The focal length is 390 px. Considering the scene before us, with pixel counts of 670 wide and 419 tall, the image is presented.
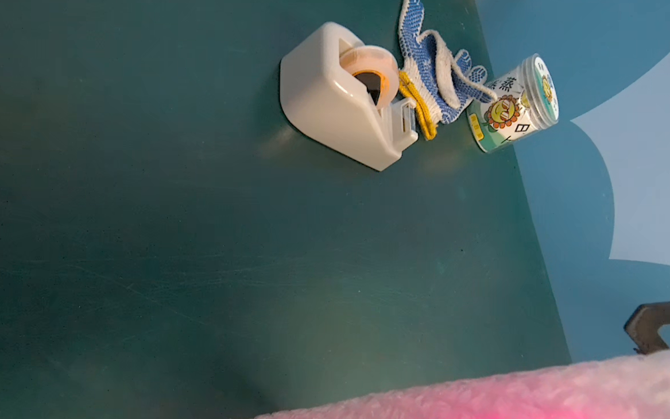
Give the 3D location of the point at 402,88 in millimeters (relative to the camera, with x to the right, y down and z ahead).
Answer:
(64, -106, 394)

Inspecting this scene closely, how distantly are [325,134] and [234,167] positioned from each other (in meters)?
0.081

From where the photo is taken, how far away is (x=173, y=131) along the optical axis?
22.0cm

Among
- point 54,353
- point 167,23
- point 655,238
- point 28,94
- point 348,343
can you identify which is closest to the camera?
point 54,353

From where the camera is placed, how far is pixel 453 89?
465 millimetres

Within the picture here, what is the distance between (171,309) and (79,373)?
4.7cm

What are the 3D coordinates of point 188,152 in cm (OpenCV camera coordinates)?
(-8.4, -2.9, 22.3)

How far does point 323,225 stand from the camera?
282 mm

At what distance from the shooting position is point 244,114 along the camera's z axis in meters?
0.258

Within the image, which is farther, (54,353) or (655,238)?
(655,238)

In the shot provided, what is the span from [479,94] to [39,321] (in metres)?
0.475

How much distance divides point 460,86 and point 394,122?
0.209 metres

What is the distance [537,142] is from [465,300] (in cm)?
33.4

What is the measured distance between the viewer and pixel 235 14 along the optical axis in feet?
0.909

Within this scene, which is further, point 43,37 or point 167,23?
point 167,23

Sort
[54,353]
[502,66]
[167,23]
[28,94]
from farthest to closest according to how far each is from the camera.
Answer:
[502,66] → [167,23] → [28,94] → [54,353]

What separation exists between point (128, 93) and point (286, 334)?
0.505 feet

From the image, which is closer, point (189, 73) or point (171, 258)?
point (171, 258)

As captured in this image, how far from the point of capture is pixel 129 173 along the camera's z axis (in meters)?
0.196

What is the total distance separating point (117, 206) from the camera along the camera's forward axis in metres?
0.187

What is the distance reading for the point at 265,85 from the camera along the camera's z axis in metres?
0.279

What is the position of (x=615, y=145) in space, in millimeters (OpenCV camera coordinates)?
(383, -78, 560)

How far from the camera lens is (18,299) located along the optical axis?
14.9 cm
